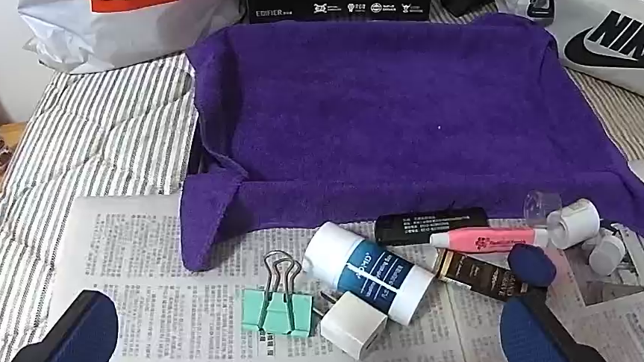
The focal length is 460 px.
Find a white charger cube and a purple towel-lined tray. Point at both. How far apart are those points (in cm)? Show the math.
White charger cube: pixel (354, 325), depth: about 24.3 cm
Purple towel-lined tray: pixel (392, 116), depth: about 38.7 cm
Gap in the image plane: about 13.8 cm
Depth gap = 38.7 - 24.3 = 14.4 cm
Total distance = sqrt(gap in the image plane^2 + depth gap^2) = sqrt(13.8^2 + 14.4^2) = 19.9 cm
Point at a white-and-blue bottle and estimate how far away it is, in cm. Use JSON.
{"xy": [369, 272], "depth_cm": 25.7}
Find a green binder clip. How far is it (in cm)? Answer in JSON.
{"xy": [280, 309], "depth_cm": 26.2}
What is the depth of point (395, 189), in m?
0.296
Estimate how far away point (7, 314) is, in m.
0.263
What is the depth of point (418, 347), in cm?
25.6
